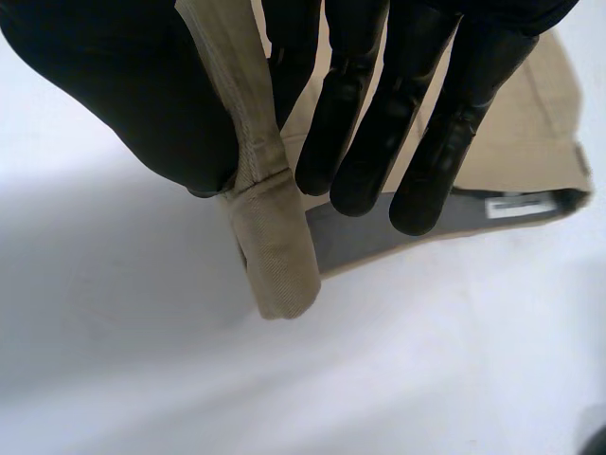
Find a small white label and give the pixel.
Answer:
(517,203)

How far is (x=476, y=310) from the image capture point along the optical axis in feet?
0.900

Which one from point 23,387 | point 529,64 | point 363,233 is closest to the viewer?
point 23,387

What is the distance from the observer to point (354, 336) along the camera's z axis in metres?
0.228

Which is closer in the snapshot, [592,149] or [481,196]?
[481,196]

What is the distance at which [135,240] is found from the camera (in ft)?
0.664

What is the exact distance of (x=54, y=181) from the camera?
0.642 ft

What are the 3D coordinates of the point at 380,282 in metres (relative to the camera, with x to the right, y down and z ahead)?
(0.052, 0.037, 0.242)

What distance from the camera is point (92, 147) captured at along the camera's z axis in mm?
202

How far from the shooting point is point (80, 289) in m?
0.193

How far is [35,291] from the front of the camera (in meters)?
0.188

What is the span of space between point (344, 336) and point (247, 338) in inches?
2.31

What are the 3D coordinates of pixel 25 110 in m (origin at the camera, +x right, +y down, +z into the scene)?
(-0.145, -0.060, 0.195)

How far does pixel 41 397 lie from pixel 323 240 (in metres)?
0.169

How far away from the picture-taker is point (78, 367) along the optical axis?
0.190 meters

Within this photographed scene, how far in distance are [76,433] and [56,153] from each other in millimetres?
145

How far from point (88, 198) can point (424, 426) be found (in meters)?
0.245

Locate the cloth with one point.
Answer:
(260,189)

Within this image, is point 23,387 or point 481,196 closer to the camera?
point 23,387
